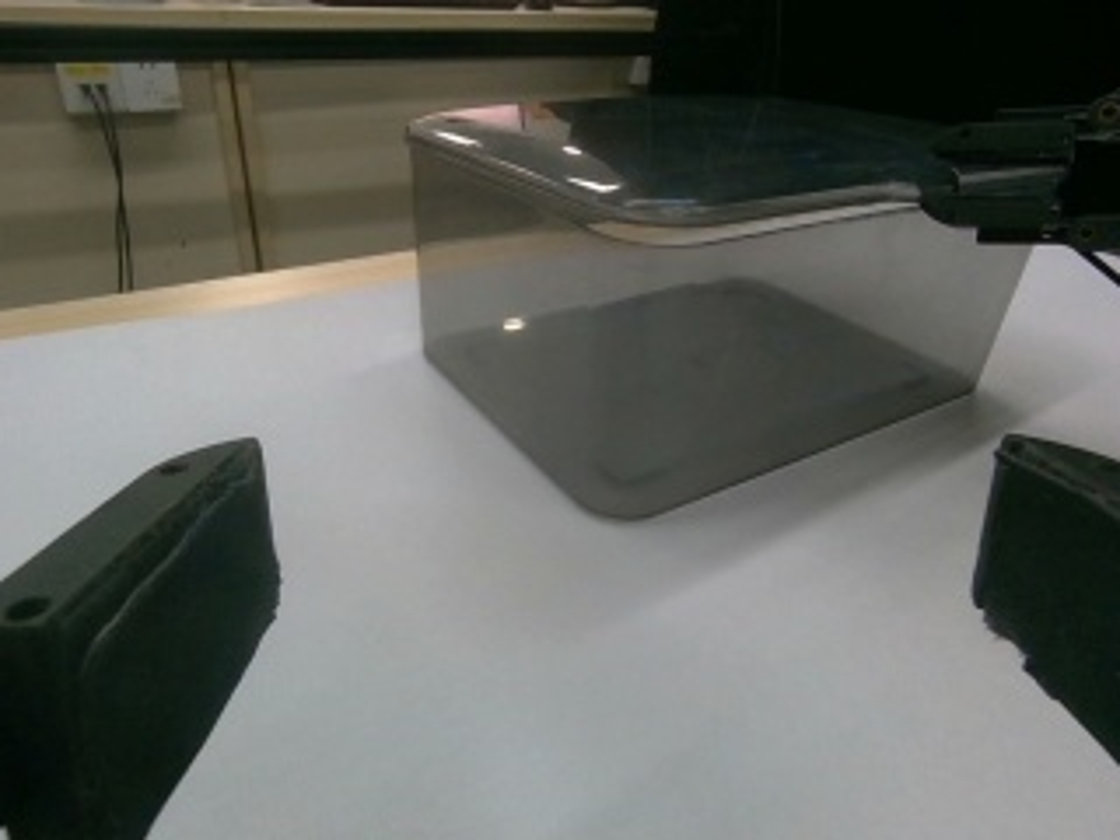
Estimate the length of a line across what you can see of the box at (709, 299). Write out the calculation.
True span ≈ 25.3 cm
Edges: (425, 322), (1018, 275)
Apparent span = √((1018 - 425)² + (322 - 275)²) = 595 px
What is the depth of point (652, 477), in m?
0.26
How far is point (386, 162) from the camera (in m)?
1.55
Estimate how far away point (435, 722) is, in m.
0.19
